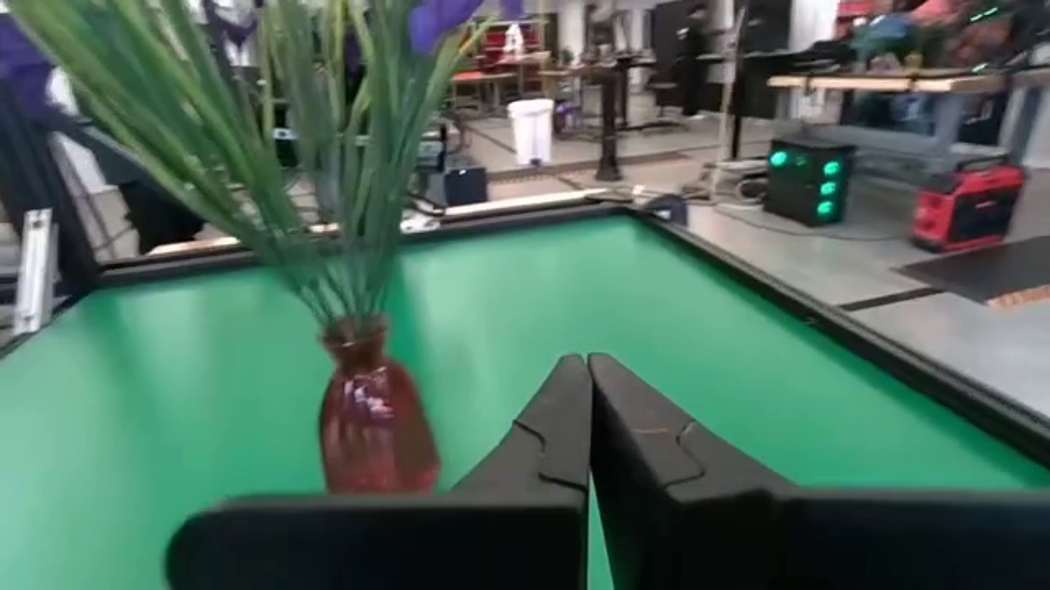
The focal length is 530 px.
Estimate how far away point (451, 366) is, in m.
0.44
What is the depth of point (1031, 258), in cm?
254.9
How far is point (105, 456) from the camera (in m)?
0.35
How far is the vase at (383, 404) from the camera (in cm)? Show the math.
Physical size ≈ 5.0 cm
Endpoints: (322, 404), (420, 404)
Apparent size = 420 - 322 = 98 px
Distance = focal length × physical size / apparent size = 530 × 5.0 / 98 = 27.0 cm
